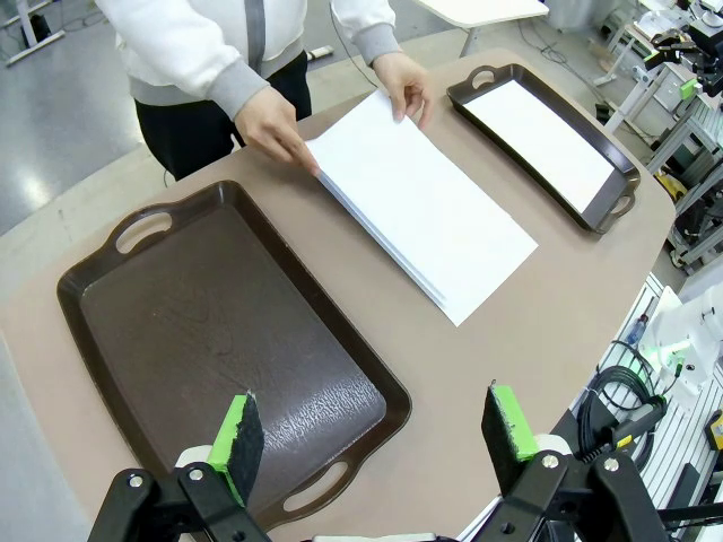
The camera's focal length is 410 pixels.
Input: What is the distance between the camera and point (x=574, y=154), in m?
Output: Approximately 0.726 m.
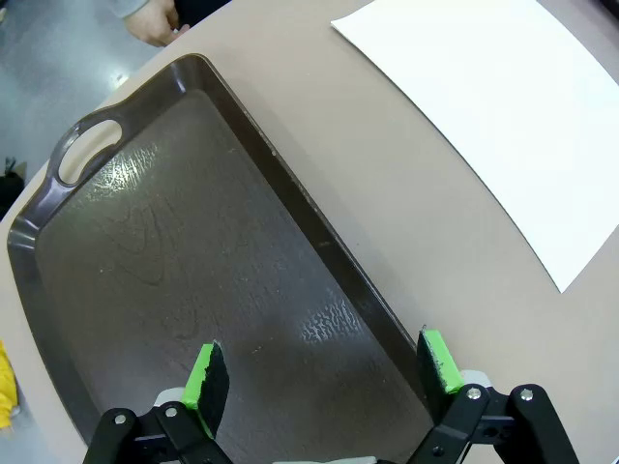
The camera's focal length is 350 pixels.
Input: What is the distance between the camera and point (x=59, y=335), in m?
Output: Approximately 0.264 m.
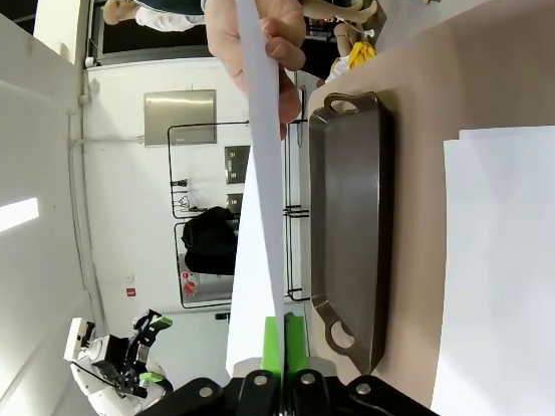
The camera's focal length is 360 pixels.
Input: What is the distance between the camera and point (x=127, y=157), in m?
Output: Approximately 3.999 m.
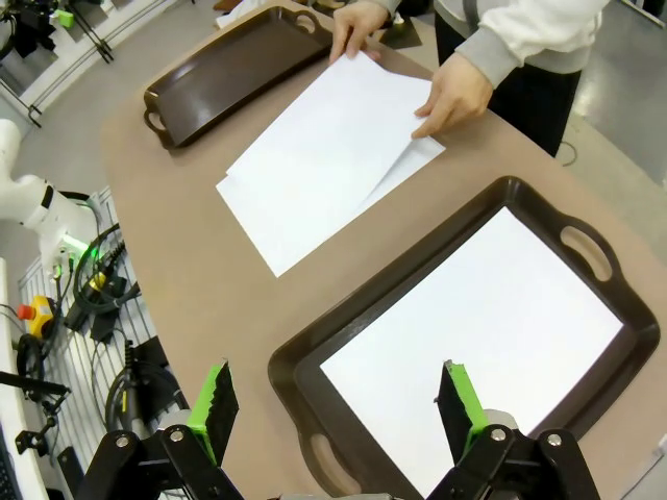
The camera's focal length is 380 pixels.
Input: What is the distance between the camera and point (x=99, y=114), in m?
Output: Approximately 2.560 m.
